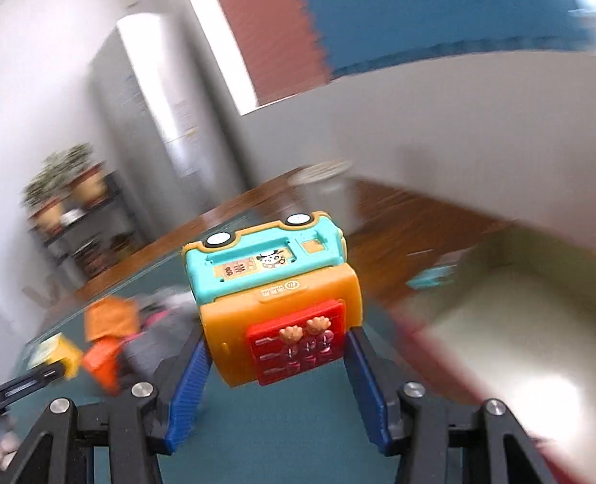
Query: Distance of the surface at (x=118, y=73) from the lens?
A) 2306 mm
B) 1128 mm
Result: B
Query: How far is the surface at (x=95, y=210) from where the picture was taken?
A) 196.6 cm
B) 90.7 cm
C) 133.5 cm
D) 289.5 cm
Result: C
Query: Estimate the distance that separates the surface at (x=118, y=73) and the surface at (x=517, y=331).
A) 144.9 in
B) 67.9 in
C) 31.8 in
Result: B
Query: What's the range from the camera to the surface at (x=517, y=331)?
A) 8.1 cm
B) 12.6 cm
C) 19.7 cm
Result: C
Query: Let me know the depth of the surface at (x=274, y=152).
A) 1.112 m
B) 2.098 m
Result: A
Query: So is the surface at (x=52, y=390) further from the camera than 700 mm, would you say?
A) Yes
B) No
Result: B
